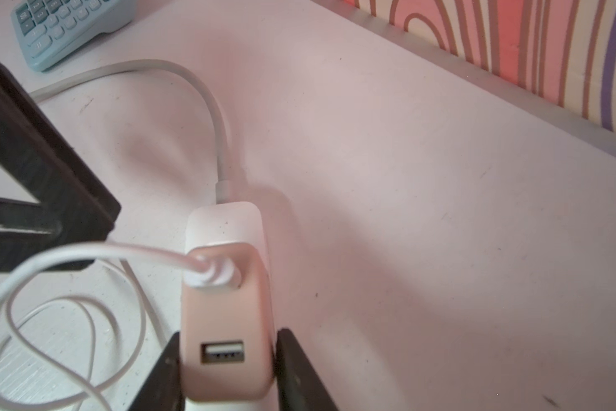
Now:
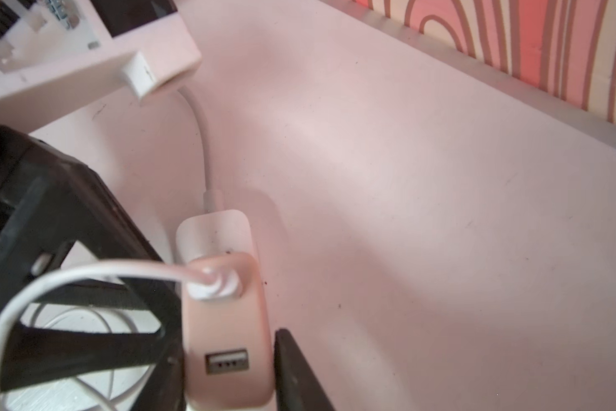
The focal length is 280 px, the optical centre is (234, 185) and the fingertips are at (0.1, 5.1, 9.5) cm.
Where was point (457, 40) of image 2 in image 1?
[439, 38]
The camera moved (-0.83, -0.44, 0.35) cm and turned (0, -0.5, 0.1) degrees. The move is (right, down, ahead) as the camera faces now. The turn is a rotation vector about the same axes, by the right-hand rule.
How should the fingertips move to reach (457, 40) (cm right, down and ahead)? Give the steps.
In image 1: (439, 38)
Lens distortion: small
With the camera's turn undone = (439, 38) rotated by (0, 0.5, -0.1) degrees = (443, 37)
Parallax in x = 443 − 457 = -14 px
Pixels from centre = 443 − 234 = 209 px
Depth = (focal length × move right − pixels from centre × move ahead) / parallax = (280 × (-0.83) − 209 × 0.35) / (-14) = (-232.4 − 73.15) / (-14) = -305.55 / (-14) = 21.8 cm
Right of the camera ≈ 17.4 cm
Down from the camera ≈ -10.6 cm
Offset = (right, down, depth) − fingertips = (17.4, -10.6, 21.8) − (0.1, 5.1, 9.5) = (17.3, -15.7, 12.3) cm
Is that point where the fingertips would close? no
